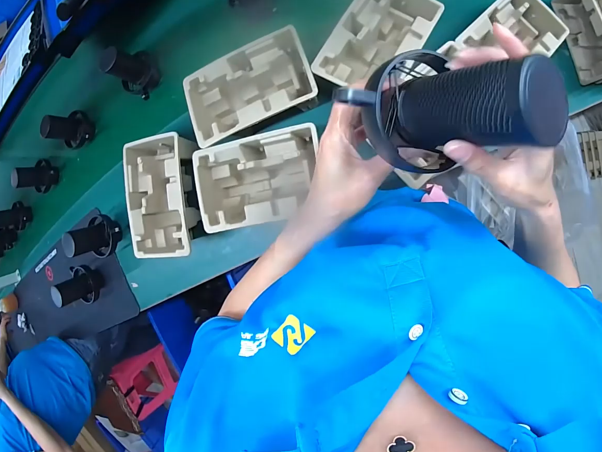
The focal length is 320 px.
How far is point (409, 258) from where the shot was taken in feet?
0.697

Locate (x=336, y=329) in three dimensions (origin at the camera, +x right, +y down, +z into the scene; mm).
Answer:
(20, 65, 193)

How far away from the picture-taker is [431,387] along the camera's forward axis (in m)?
0.143

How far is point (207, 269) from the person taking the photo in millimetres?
686

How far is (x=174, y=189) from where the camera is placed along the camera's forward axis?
550 mm

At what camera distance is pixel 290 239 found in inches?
12.21

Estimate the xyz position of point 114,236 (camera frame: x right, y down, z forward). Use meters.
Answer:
(-0.449, 0.031, 0.664)

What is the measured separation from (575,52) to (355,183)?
2.152 ft

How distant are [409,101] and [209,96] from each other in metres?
0.460

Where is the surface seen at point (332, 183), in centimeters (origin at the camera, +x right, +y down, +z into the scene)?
(2.7, -3.7, 27.6)

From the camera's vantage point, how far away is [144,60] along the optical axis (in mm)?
577

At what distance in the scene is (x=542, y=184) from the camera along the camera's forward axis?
0.182 metres

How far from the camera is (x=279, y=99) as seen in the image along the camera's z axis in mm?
494

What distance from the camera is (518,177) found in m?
0.183

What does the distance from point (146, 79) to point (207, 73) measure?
20.0 cm

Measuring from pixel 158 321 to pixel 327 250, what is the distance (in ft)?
4.117

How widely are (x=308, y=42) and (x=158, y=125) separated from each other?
1.307 feet
